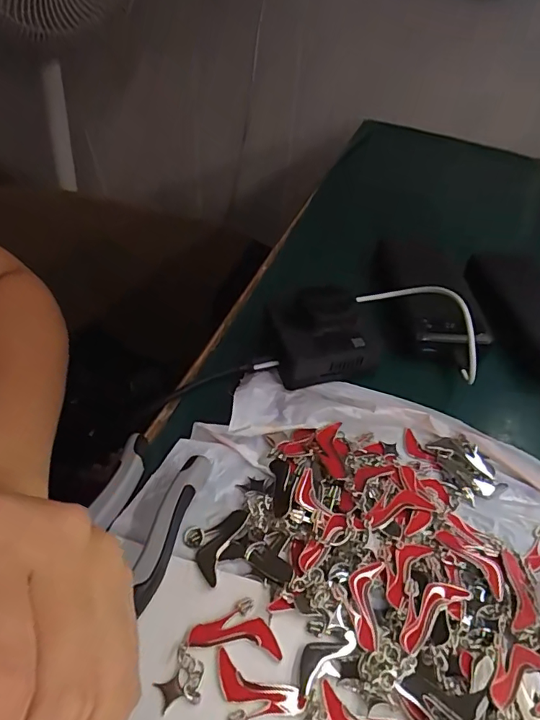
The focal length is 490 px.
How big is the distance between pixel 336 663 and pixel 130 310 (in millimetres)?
947

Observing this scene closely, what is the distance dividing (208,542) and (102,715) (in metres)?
0.145

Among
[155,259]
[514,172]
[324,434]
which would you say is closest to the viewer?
[324,434]

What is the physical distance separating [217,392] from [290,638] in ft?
0.573

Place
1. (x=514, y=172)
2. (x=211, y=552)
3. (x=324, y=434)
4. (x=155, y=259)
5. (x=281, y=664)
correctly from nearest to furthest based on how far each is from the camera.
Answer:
(x=281, y=664) < (x=211, y=552) < (x=324, y=434) < (x=514, y=172) < (x=155, y=259)

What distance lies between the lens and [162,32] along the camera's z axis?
1.284m

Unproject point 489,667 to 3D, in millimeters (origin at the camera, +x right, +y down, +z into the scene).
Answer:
(109, 153, 234)

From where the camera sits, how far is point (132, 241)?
105.8cm

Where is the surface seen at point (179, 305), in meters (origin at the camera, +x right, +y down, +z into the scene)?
(-0.187, -0.112, 1.025)

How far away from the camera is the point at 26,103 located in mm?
1142

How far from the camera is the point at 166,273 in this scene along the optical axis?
40.40 inches

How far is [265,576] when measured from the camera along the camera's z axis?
0.263 metres

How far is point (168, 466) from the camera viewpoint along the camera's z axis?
1.011 ft

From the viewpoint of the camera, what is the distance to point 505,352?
39.9cm

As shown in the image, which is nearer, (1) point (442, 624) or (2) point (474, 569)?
(1) point (442, 624)

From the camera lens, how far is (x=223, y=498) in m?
0.298

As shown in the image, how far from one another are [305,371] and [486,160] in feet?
2.182

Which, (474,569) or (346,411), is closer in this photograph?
(474,569)

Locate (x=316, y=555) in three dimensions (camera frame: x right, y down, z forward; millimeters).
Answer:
(26, 109, 268)

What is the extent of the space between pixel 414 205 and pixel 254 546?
76.8 centimetres

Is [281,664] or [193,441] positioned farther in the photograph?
[193,441]

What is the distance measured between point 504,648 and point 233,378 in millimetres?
234

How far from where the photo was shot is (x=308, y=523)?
0.282m
